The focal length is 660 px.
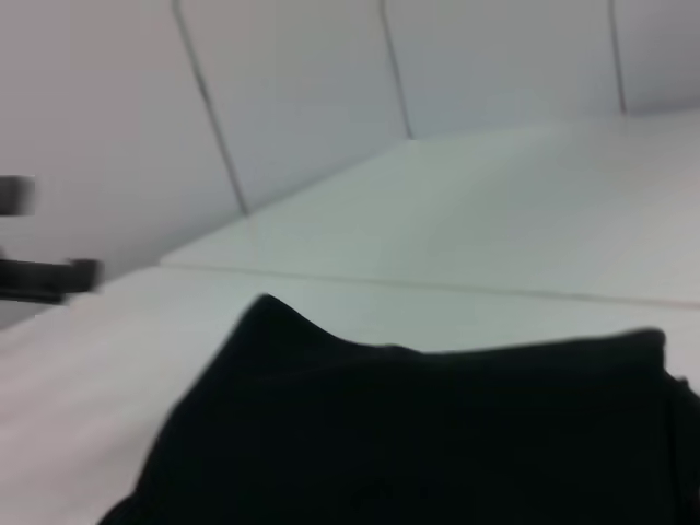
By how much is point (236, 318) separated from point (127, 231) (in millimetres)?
397

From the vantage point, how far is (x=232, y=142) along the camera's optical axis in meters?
1.01

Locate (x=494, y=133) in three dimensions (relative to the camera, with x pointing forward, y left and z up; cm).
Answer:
(109.0, -22.7, 21.4)

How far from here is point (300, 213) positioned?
0.94 metres

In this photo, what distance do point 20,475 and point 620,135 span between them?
2.545ft

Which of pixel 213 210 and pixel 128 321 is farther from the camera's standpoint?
pixel 213 210

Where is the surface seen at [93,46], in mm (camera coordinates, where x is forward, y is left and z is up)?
(863, 339, 281)

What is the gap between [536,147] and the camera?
935 millimetres

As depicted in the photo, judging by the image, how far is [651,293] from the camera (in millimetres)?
448

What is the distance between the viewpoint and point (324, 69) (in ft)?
3.60

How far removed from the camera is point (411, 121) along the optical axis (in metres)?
1.22

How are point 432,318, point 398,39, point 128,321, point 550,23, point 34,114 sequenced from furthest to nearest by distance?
point 398,39
point 550,23
point 34,114
point 128,321
point 432,318

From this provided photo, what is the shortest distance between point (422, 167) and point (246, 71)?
0.996ft

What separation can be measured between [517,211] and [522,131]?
405 mm

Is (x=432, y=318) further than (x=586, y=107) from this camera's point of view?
No

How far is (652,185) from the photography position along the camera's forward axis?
65.7cm

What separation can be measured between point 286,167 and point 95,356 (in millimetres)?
542

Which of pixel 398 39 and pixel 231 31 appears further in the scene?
pixel 398 39

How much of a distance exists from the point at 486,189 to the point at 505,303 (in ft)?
1.10

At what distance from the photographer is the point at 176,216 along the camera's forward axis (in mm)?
967

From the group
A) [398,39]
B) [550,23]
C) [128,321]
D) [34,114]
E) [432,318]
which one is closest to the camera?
[432,318]

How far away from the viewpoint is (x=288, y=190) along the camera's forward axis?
108.3 centimetres

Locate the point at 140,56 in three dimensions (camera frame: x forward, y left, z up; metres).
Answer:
(0.903, 0.291, 0.281)
